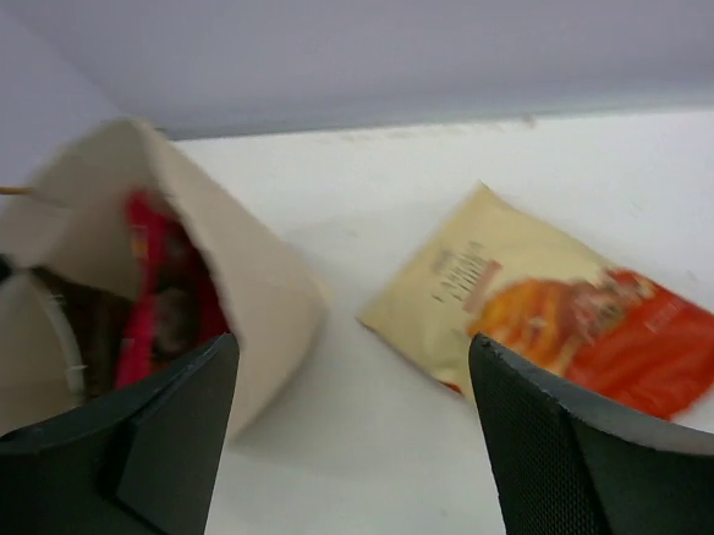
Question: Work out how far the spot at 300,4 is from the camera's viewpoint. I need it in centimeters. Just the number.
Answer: 53.8

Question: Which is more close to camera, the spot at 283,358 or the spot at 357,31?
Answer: spot at 283,358

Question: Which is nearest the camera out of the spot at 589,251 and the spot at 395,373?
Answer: spot at 589,251

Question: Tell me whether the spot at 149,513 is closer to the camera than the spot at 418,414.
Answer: yes

